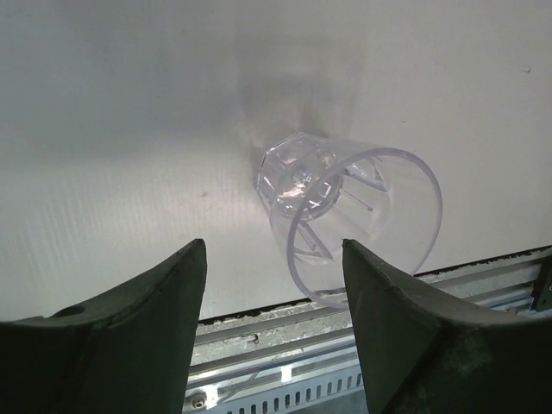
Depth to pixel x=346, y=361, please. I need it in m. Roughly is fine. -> 0.32 m
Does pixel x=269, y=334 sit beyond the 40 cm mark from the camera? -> no
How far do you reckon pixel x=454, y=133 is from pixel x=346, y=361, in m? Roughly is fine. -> 0.23 m
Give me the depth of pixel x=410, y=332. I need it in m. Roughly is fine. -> 0.07 m
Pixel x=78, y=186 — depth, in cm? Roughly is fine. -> 19 cm
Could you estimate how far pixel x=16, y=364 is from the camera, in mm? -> 46 mm
